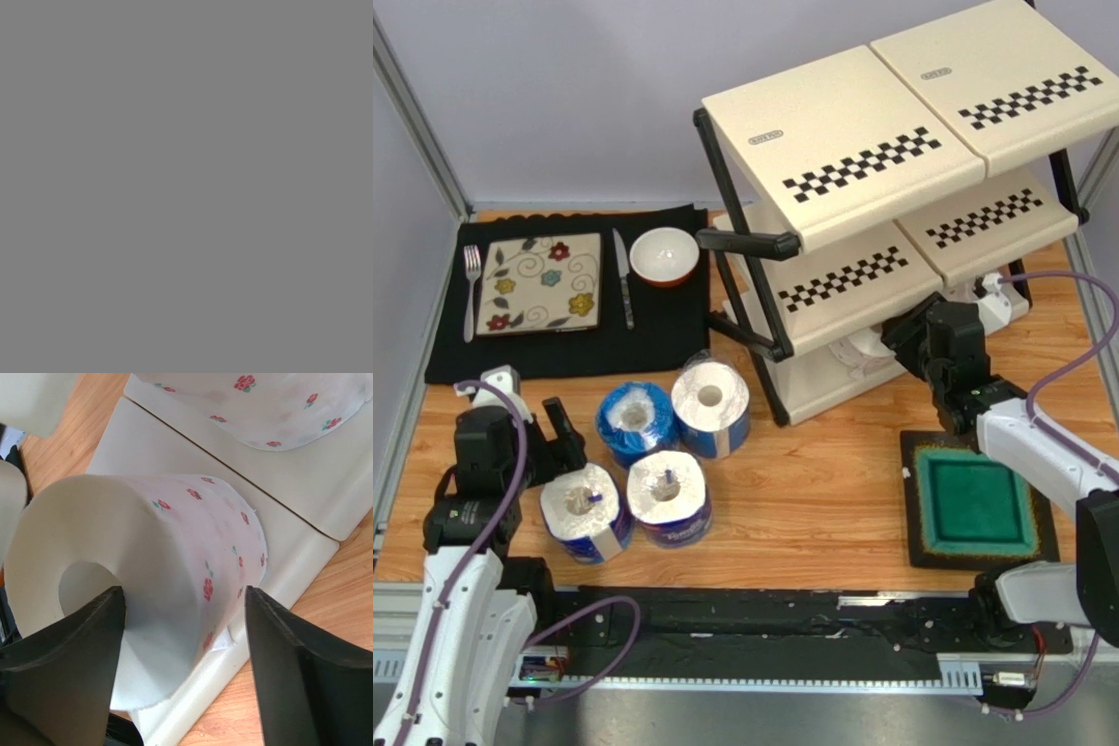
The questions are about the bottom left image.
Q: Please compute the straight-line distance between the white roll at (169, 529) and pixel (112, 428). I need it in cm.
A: roughly 26.5 centimeters
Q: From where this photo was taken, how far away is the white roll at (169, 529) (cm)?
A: roughly 12.7 centimeters
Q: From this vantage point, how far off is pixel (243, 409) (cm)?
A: roughly 17.8 centimeters
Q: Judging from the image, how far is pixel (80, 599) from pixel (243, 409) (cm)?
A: roughly 12.9 centimeters
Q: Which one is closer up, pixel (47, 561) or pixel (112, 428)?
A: pixel (47, 561)
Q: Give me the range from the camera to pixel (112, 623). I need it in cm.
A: roughly 12.5 centimeters
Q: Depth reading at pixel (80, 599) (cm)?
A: roughly 14.8 centimeters
